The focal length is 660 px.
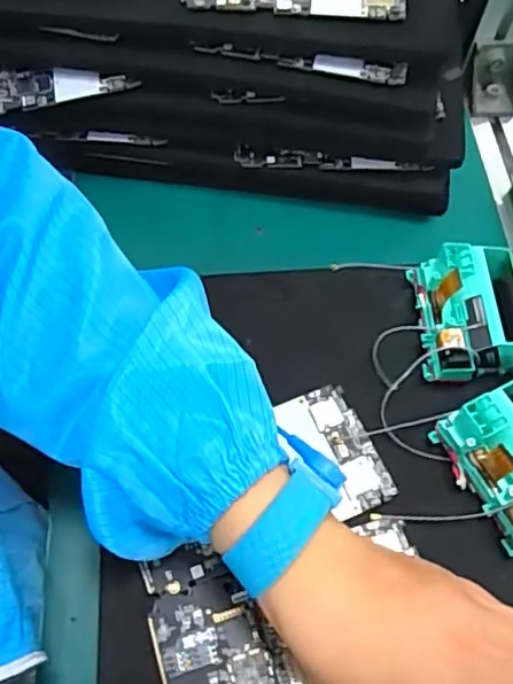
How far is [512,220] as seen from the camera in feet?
1.544

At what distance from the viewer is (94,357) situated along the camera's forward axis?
0.900 feet

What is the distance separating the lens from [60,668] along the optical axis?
32.9 cm

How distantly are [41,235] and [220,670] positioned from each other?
21.0 cm

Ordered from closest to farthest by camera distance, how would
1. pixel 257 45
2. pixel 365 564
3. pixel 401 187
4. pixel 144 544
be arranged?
1. pixel 365 564
2. pixel 144 544
3. pixel 257 45
4. pixel 401 187

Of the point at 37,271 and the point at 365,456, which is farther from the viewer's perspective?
the point at 365,456

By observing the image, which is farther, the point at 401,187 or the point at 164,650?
the point at 401,187

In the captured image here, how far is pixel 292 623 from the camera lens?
0.251 metres

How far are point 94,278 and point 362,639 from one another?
0.181m

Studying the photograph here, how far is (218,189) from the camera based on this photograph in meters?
0.459

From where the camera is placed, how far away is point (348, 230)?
454mm

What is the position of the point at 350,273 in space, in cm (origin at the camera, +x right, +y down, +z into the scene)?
(5.7, -4.2, 40.0)

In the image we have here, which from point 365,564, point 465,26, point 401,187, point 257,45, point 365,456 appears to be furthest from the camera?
point 465,26

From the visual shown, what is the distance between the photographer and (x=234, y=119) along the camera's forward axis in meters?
0.410

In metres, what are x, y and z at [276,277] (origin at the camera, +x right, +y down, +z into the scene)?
(0.012, -0.040, 0.402)

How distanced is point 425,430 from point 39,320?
0.202m

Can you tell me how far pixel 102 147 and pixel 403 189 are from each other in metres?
0.205

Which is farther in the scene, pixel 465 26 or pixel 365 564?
pixel 465 26

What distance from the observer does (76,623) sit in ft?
1.107

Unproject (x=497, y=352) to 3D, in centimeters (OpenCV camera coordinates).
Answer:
(12.6, 0.5, 35.1)

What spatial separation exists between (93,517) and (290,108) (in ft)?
0.873

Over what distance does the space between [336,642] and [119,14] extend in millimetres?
348

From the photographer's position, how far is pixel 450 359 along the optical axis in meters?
0.347
